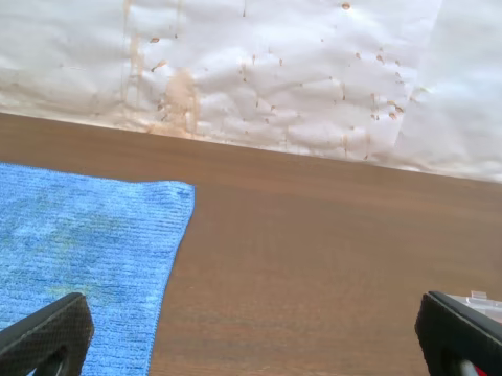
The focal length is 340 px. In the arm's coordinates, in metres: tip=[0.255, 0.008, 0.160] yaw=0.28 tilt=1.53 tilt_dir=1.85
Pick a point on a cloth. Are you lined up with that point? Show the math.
Cloth: at (33, 260)
Going straight down, the gripper lands: below the image
Error right in the image ~ -0.187 m
Error up in the image ~ 0.162 m
Image right, in the arm's axes = (cos(yaw), sin(yaw)) = (cos(0.28), sin(0.28)) = (0.961, 0.276)
Image up, in the arm's axes = (-sin(yaw), cos(yaw)) = (-0.276, 0.961)
Move = error right * image right + error up * image up = -0.187 * (0.961, 0.276) + 0.162 * (-0.276, 0.961) = (-0.224, 0.104) m
New position = tip + move = (0.255, 0.008) + (-0.224, 0.104) = (0.031, 0.112) m
Length of the move = sqrt((-0.224)**2 + 0.104**2) = 0.247 m
Lined up (within 0.02 m)? 0.247 >= 0.02, so no
